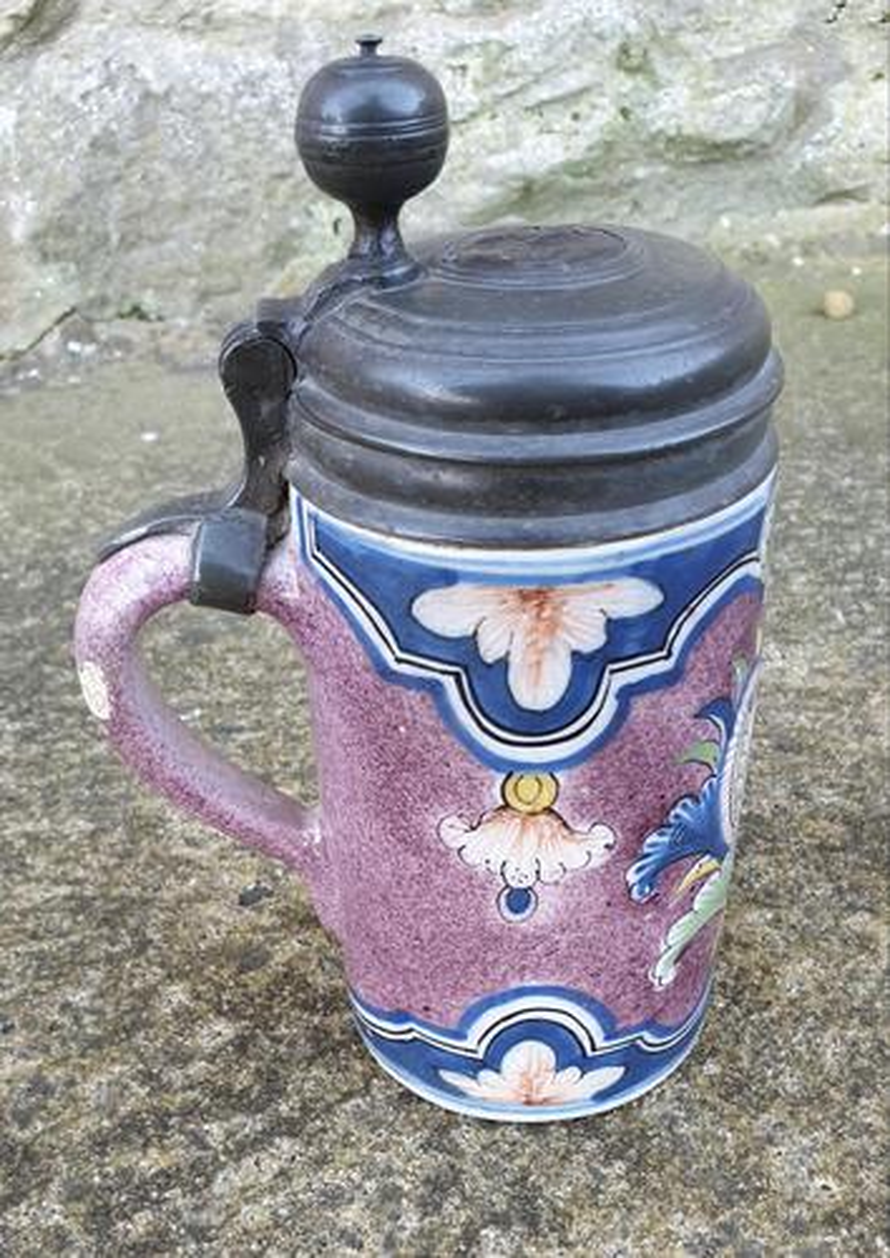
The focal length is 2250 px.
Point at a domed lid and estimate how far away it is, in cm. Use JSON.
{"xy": [511, 353], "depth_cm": 47.8}
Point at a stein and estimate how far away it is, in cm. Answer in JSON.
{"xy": [483, 620], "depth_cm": 49.6}
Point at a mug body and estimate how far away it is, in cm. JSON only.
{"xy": [534, 796], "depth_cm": 51.7}
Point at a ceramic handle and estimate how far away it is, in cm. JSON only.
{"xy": [157, 720], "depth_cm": 56.4}
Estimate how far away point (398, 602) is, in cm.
50.0
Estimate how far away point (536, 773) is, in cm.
51.4
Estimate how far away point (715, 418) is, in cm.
48.9
